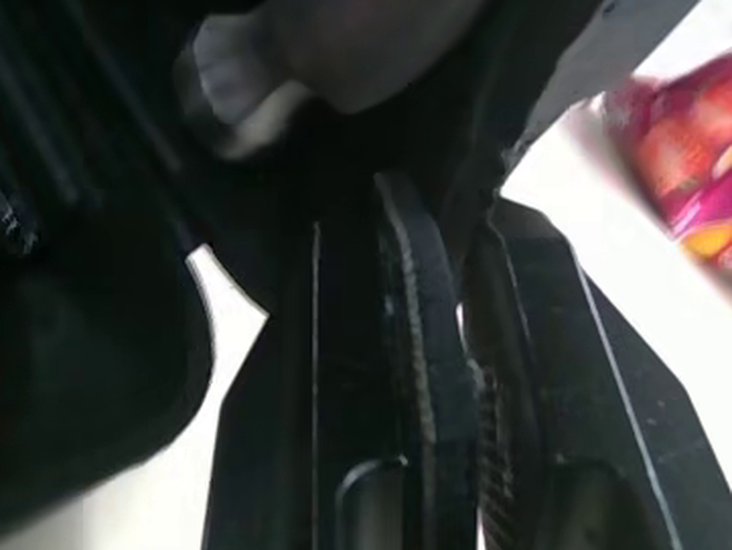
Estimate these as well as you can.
pixel (368,29) camera depth:
2.8 inches.
pixel (416,297) or pixel (33,177) in front:
Pixel (416,297).
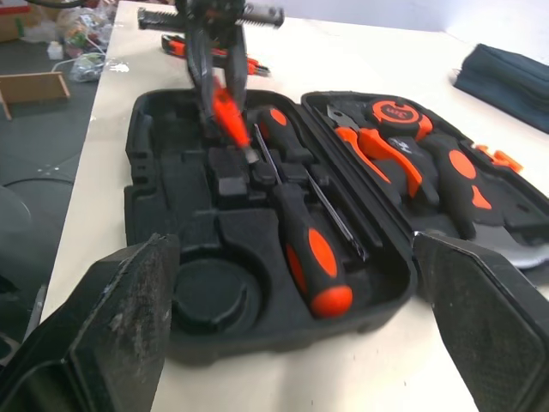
pixel (358,160) camera depth:
10.0 inches.
pixel (208,69) or pixel (369,346) in front:
Pixel (369,346).
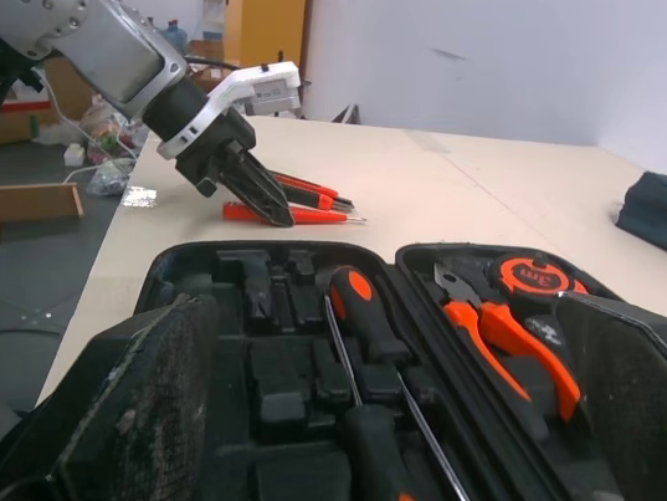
pixel (665,450) camera depth:
2.5 inches.
pixel (408,376) or pixel (340,315) in front:
Pixel (408,376).
